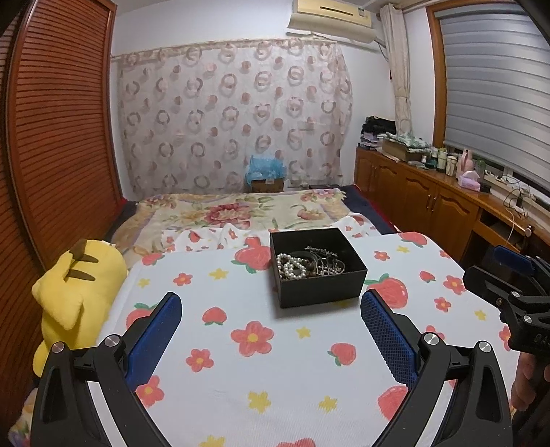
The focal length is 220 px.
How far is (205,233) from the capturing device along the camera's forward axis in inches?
39.30

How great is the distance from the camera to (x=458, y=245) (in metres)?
1.048

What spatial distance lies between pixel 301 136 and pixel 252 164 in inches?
21.97

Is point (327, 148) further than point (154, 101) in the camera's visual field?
Yes

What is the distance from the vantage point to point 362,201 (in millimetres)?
1374

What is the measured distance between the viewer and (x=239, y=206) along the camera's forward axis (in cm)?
133.2

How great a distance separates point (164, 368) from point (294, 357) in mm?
165

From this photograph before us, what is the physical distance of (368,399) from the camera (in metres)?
0.175

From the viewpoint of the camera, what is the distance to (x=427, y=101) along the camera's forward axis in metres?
1.482

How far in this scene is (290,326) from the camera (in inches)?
11.04

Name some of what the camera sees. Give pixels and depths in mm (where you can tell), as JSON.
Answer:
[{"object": "white pearl strand", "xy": [290, 265]}, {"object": "slatted wooden wardrobe", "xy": [54, 128]}, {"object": "floral blanket", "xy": [235, 212], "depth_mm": 1264}, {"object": "strawberry-print cloth", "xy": [272, 364], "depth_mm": 228}, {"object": "black open box", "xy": [321, 290], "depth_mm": 299}, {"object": "wooden cabinet", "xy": [435, 197], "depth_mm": 1236}]

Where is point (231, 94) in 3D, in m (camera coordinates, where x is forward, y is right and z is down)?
(1.796, -0.399, -1.195)

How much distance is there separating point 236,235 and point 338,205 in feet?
2.299

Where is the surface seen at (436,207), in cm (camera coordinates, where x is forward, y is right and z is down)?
(123.2, 110.4, -11.9)

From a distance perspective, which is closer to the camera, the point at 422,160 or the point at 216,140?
the point at 422,160

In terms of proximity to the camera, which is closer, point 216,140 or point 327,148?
point 216,140

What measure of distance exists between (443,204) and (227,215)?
1391 millimetres

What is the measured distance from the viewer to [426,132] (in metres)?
1.612
